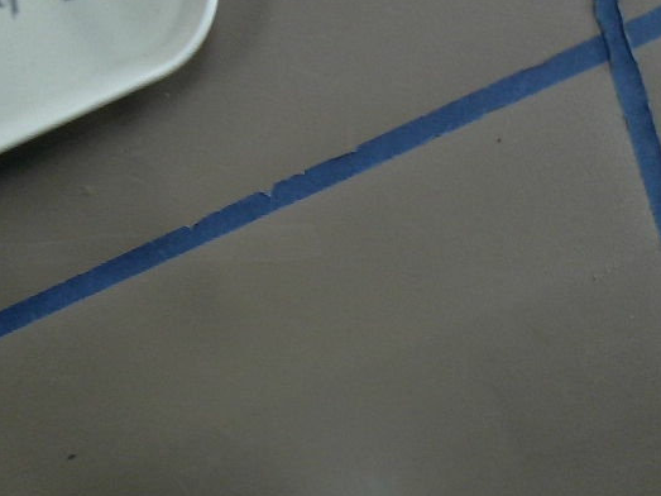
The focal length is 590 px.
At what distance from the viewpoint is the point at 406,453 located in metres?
0.260

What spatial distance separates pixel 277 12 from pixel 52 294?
0.138 metres

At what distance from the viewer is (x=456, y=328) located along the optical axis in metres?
0.240

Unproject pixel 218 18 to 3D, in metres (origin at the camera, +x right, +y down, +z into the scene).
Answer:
(-0.038, -0.078, 0.200)

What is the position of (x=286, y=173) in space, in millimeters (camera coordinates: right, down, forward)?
(-16, -27, 218)

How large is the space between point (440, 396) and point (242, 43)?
162 millimetres

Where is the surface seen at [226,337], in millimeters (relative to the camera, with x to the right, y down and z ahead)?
(-42, 36, 239)

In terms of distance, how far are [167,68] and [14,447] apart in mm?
179

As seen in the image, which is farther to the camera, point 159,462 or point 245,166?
point 159,462

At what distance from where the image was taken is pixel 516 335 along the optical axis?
0.242 meters

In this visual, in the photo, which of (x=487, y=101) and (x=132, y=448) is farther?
(x=132, y=448)

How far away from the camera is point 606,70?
209mm

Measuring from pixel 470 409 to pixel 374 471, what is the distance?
0.169 ft

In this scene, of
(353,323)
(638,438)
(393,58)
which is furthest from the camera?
(638,438)

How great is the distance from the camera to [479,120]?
214 millimetres

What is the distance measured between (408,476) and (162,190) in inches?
6.47

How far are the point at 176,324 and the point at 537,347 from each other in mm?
148

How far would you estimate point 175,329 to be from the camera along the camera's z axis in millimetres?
237

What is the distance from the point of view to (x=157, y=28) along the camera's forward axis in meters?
0.196

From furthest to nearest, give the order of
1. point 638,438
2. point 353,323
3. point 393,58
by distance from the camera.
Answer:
point 638,438
point 353,323
point 393,58

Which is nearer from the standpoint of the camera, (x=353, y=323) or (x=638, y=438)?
(x=353, y=323)

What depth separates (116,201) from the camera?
22.0cm

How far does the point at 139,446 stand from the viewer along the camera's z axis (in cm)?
25.5
